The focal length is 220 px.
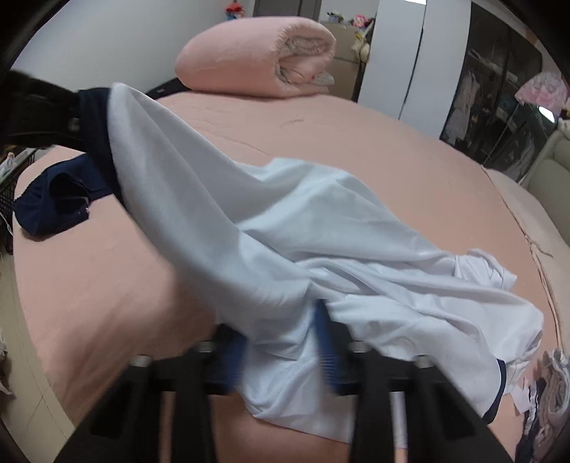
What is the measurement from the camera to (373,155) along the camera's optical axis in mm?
410

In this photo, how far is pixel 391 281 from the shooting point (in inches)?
5.88

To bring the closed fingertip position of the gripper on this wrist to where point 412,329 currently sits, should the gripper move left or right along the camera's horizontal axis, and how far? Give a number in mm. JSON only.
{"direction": "right", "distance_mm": 82}

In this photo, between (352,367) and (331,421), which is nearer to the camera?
(352,367)

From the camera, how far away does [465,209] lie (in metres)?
0.333

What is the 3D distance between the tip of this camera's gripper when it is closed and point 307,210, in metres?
0.073

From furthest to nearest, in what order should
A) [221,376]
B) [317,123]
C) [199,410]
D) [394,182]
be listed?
1. [317,123]
2. [394,182]
3. [221,376]
4. [199,410]

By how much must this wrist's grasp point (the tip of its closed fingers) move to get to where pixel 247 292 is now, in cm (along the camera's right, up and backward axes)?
(-1.8, 1.5, 2.8)

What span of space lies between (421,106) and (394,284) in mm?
1776

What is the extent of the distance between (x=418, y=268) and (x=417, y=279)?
27 millimetres

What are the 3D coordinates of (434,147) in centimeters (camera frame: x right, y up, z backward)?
(59.3, 38.5, -63.4)

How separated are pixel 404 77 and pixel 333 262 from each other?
1809 millimetres

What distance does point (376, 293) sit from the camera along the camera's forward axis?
0.141m

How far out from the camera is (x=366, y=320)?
0.118 meters

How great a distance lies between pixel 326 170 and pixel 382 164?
274 millimetres

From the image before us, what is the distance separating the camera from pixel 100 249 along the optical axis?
0.165 meters

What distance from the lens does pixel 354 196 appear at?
16.8 centimetres

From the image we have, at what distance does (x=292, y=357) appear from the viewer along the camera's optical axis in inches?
4.50

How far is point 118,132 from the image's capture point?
62 millimetres

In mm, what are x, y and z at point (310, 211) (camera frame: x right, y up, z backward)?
(21, 26, -162)

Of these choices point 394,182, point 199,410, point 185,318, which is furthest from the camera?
point 394,182

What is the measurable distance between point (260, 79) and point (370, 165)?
53.8cm

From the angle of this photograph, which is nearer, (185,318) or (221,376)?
(221,376)

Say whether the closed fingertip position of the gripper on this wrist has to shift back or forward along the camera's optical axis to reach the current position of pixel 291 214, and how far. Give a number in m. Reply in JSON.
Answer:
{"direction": "forward", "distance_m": 0.029}

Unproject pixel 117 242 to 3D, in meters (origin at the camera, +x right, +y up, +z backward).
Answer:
(-0.168, 0.004, -0.175)
